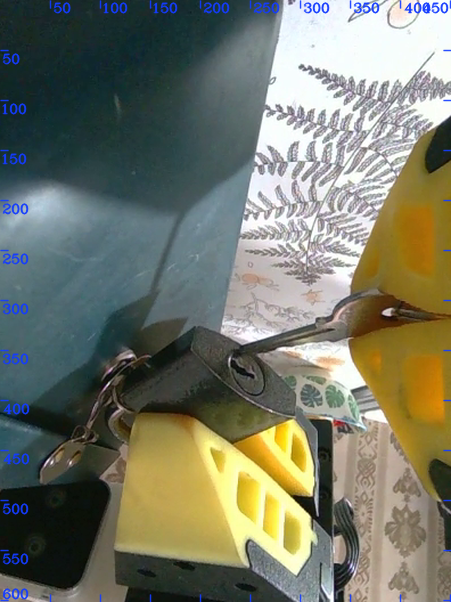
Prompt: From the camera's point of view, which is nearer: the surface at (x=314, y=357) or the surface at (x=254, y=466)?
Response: the surface at (x=254, y=466)

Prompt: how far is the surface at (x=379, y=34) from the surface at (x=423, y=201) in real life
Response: about 8.8 centimeters

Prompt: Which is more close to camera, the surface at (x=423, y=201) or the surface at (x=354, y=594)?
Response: the surface at (x=423, y=201)

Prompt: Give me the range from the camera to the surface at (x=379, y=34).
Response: about 12.8 centimeters

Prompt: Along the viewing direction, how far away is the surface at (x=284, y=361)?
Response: about 46.2 centimeters

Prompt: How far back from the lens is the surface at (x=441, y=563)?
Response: about 65.1 centimeters

